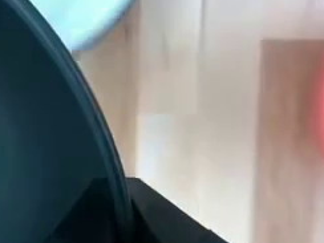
Measured from the camera, the closer of the spot at (131, 194) and the spot at (223, 30) is the spot at (131, 194).
The photo places the spot at (217, 224) at a depth of 33.7 cm.
The spot at (298, 105) lies at roughly 33.4 cm from the camera.
